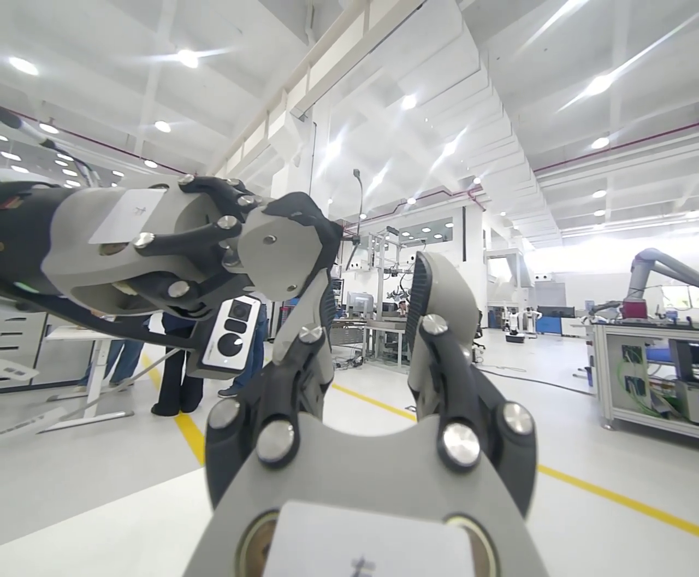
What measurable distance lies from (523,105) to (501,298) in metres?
4.157

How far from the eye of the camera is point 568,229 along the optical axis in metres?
6.126

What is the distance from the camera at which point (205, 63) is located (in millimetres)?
3280

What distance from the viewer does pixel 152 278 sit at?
0.107 metres

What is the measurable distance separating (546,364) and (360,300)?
3.424 m

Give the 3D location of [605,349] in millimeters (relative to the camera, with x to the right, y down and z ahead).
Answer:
(2131, 716, 2205)

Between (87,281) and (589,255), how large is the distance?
308.48 inches

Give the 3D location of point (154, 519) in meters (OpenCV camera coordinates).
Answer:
(-0.298, 0.344, 0.333)

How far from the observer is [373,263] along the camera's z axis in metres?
4.604

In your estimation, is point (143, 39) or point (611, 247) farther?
point (611, 247)

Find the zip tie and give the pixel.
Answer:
[357, 174]

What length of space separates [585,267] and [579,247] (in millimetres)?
516

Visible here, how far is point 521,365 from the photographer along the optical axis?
4175mm

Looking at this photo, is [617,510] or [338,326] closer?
[617,510]

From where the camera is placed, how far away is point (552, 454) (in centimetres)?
168.6

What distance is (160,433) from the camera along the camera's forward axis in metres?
1.767

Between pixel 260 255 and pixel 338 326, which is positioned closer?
pixel 260 255

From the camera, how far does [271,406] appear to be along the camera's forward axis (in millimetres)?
65
